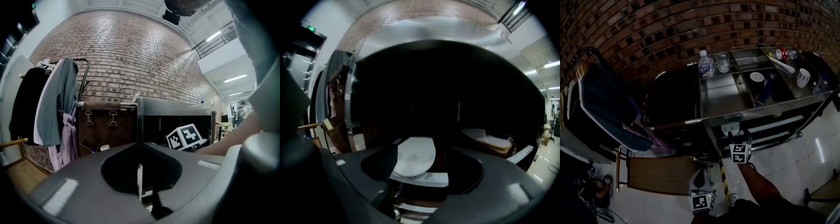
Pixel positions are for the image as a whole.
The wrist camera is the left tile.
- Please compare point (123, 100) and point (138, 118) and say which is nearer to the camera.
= point (138, 118)
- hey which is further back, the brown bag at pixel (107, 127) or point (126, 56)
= point (126, 56)
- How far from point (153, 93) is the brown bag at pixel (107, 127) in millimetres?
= 738
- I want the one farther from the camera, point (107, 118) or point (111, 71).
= point (111, 71)
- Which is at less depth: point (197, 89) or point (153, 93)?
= point (153, 93)
